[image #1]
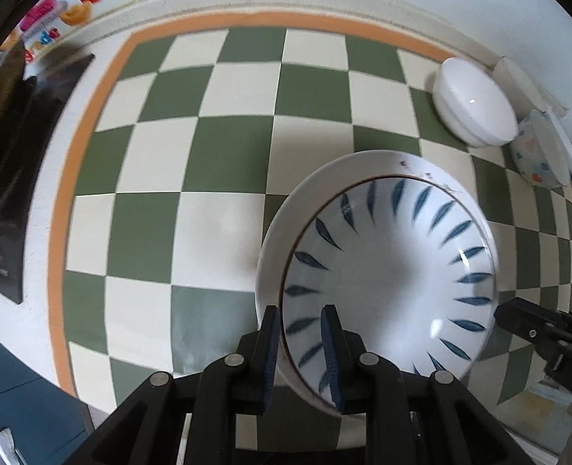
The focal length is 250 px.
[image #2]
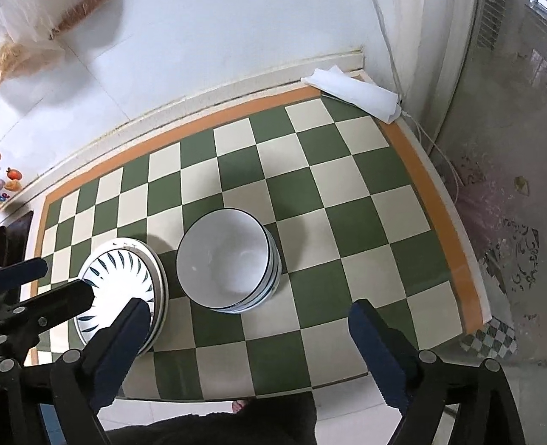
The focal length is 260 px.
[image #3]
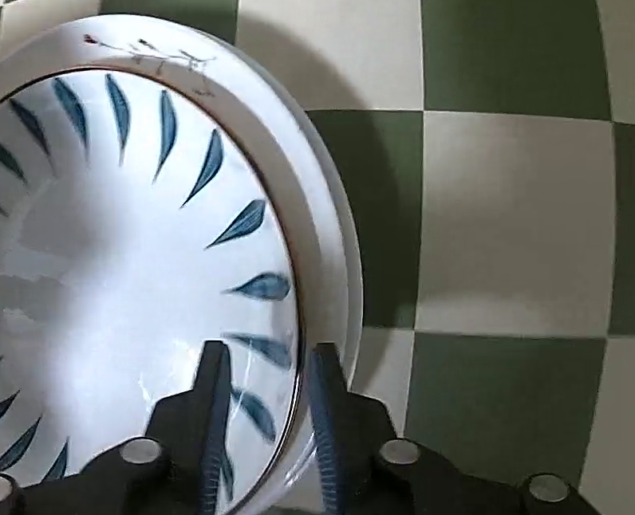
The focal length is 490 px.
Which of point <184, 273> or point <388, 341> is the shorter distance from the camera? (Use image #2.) Point <388, 341>, it seems.
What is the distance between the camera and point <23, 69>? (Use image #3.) Around 0.161 m.
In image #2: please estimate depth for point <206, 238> Roughly 0.322 m from the viewpoint.
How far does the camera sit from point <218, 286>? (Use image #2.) About 0.326 m from the camera.
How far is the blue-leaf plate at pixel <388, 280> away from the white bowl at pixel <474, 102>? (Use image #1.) ~0.214 m
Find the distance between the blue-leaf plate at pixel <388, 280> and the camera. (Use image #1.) About 0.178 m from the camera.
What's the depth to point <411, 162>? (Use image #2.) Close to 0.392 m.
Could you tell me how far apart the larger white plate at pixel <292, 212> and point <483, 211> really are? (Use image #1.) My estimate is 0.224 m.
